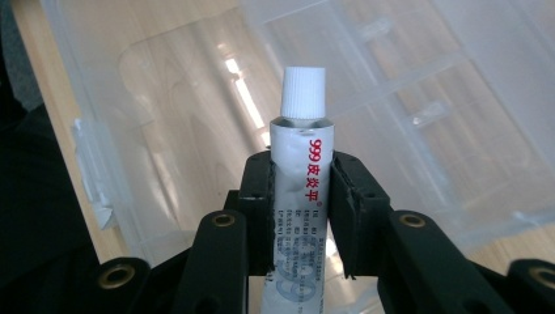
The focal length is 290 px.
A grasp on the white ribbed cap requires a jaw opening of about 14 millimetres.
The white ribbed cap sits 93 millimetres from the camera.
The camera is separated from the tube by 90 millimetres.
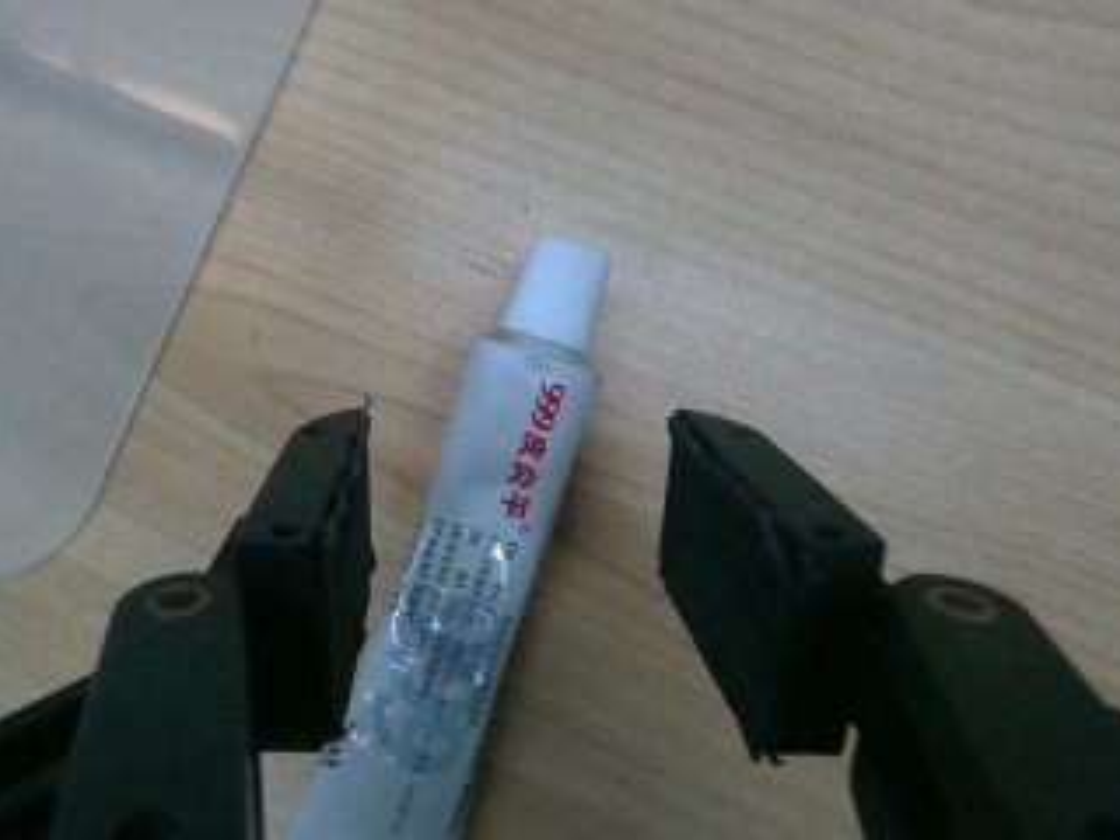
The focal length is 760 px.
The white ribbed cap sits 124 millimetres from the camera.
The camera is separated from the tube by 119 millimetres.
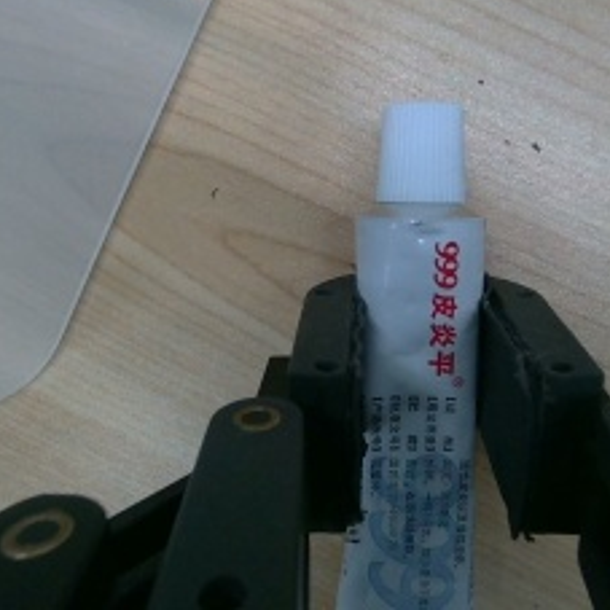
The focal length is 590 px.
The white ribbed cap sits 83 millimetres from the camera.
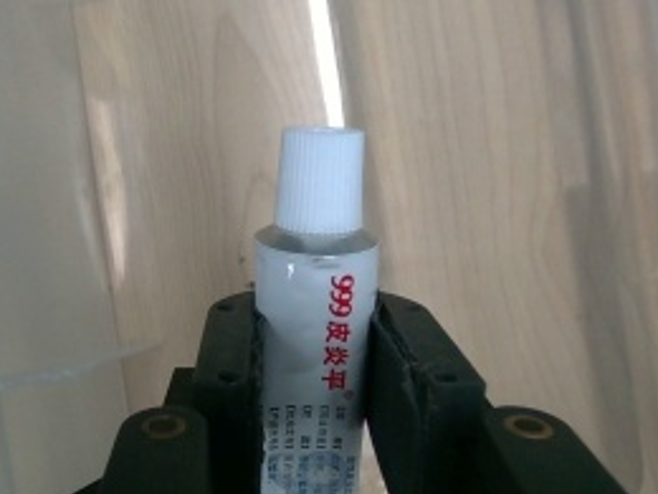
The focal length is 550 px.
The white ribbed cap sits 91 millimetres from the camera.
